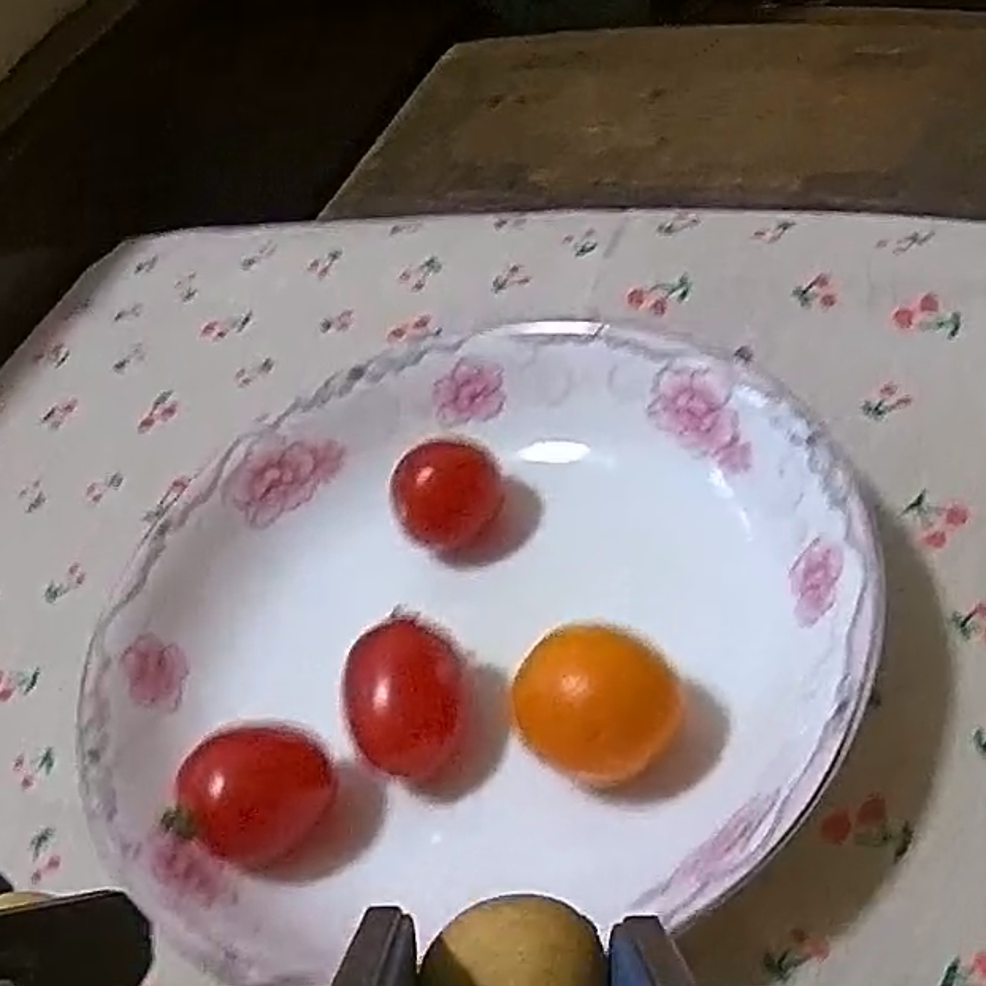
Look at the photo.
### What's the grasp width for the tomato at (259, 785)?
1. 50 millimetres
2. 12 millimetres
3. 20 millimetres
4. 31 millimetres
4

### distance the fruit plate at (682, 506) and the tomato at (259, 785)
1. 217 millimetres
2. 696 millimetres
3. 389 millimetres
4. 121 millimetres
4

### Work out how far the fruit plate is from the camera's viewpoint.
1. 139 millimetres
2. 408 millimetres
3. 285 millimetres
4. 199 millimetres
3

